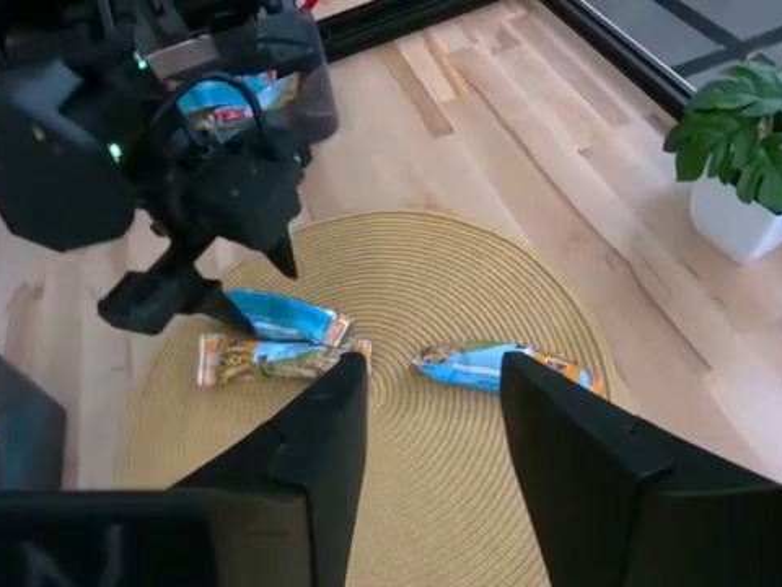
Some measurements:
which way to nudge the arm for the grey bin at (0, 401), left or right
(A) right
(B) left
(B)
What advance is still needed to bring the fingertips level with the grey bin at (0, 401)?
(A) 8.6 in
(B) 5.3 in
(A)
Up or down, and how much, to bring the fingers in line with the grey bin at (0, 401) in the wrist camera picture?
(A) down: 5.8 in
(B) up: 5.8 in
(A)
